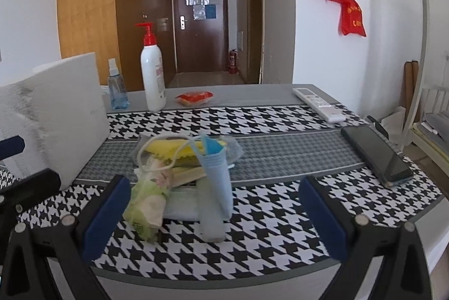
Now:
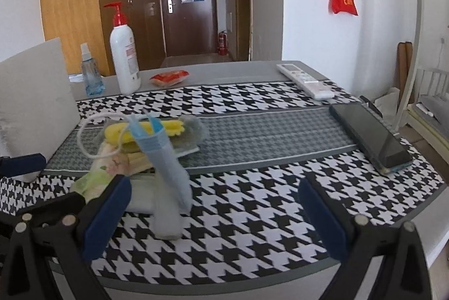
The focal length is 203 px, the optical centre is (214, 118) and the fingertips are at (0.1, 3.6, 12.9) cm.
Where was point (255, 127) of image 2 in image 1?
[278, 147]
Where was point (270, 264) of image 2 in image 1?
[299, 259]
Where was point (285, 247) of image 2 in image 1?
[309, 245]
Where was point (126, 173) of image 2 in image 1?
[170, 185]
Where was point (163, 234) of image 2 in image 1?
[212, 237]
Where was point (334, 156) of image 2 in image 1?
[345, 172]
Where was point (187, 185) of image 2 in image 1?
[231, 197]
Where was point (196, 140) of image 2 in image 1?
[232, 158]
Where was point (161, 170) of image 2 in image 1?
[217, 182]
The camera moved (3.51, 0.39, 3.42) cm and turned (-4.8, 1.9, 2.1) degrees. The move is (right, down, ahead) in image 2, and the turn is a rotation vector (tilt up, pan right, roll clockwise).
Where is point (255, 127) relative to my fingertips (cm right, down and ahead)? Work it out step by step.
Match in image 1: (278, 147)
Lens distortion: too large to triangulate
Depth ≈ 28.0 cm
Right of the camera ≈ 5.8 cm
Down from the camera ≈ 1.2 cm
Offset = (right, down, depth) - fingertips = (5.8, 1.2, 28.0) - (0.1, 3.6, 12.9) = (5.7, -2.4, 15.1) cm
Between the fingers? no
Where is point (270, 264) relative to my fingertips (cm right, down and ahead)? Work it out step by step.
Match in image 1: (299, 259)
Lens distortion: too large to triangulate
Depth ≈ 12.0 cm
Right of the camera ≈ 4.3 cm
Down from the camera ≈ 11.1 cm
Offset = (right, down, depth) - fingertips = (4.3, 11.1, 12.0) - (0.1, 3.6, 12.9) = (4.2, 7.5, -0.9) cm
Between the fingers? no
